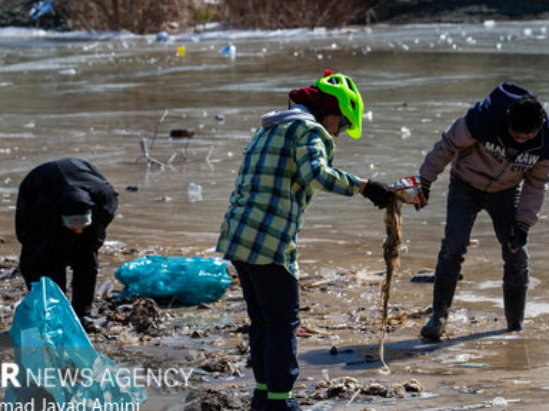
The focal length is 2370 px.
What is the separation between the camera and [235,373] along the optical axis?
11150 mm

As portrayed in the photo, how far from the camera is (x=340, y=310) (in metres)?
13.6

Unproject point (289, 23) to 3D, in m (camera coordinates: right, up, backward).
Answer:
(0.38, 4.66, -60.70)

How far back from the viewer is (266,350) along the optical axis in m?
9.50

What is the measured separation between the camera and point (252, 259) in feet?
30.4

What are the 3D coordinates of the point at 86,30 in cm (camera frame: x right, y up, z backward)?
(-500, 466, -6329)

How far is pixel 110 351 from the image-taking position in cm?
1183

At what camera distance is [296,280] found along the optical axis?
949 cm

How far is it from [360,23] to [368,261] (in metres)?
48.2

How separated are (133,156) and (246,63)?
762 inches

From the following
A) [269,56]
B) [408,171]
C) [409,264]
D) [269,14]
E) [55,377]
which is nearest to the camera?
[55,377]

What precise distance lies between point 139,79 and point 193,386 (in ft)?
94.1

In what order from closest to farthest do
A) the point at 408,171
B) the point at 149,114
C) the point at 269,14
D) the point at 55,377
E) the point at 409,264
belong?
the point at 55,377 → the point at 409,264 → the point at 408,171 → the point at 149,114 → the point at 269,14

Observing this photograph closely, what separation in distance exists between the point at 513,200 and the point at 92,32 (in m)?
50.1

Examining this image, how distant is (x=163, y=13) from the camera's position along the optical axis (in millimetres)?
61716

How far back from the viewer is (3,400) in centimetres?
1015

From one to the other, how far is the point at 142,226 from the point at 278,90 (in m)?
15.7

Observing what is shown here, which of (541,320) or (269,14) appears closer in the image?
(541,320)

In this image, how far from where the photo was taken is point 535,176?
1246cm

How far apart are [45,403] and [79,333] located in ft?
1.08

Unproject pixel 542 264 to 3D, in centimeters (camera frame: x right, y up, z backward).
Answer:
(174, -39, -1538)

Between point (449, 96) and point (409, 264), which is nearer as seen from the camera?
point (409, 264)

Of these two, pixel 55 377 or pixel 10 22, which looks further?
pixel 10 22
